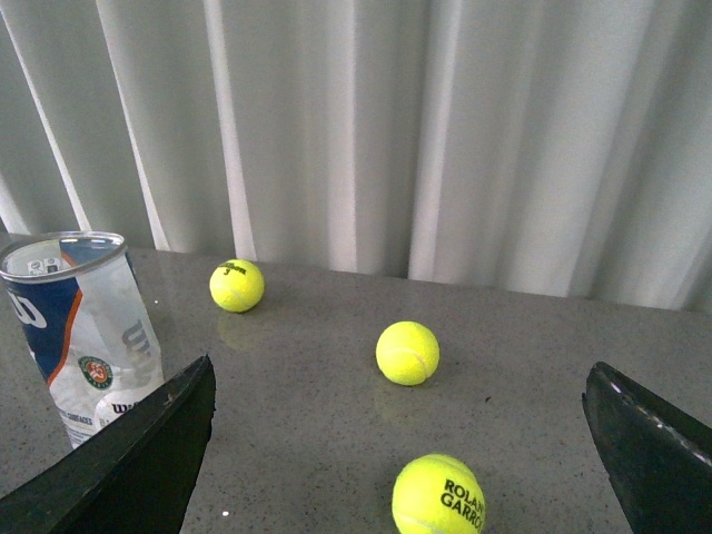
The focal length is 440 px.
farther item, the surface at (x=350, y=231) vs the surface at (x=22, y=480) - The surface at (x=350, y=231)
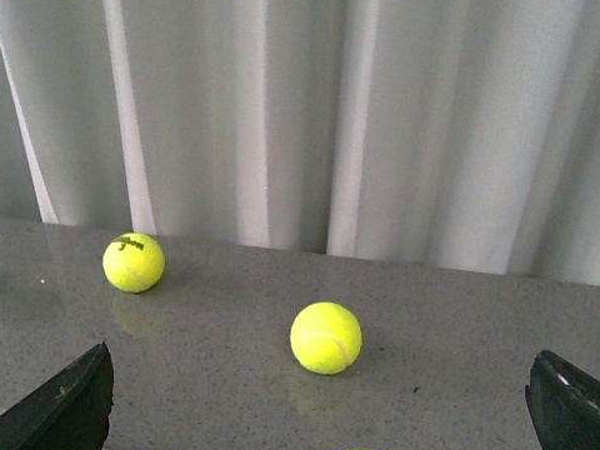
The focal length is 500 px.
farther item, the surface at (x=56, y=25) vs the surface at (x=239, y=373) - The surface at (x=56, y=25)
